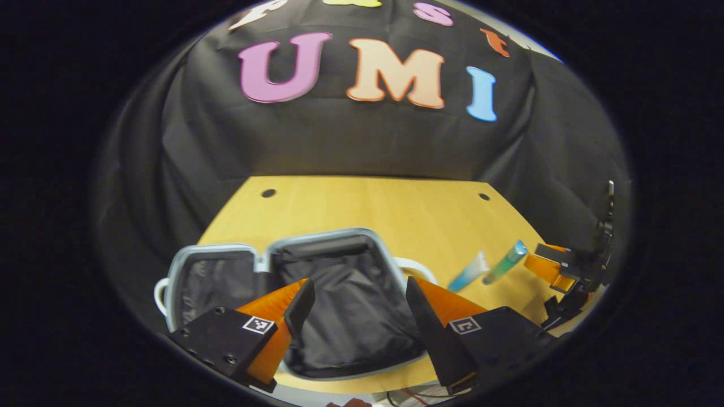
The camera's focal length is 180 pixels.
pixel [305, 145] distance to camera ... 587 mm
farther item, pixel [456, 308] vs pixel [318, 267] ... pixel [318, 267]
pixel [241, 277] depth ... 255 mm
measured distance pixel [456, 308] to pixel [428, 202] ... 546 mm
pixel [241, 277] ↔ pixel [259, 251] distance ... 113 mm
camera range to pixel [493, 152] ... 641 mm
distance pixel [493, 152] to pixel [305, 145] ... 809 mm
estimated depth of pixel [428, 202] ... 592 mm
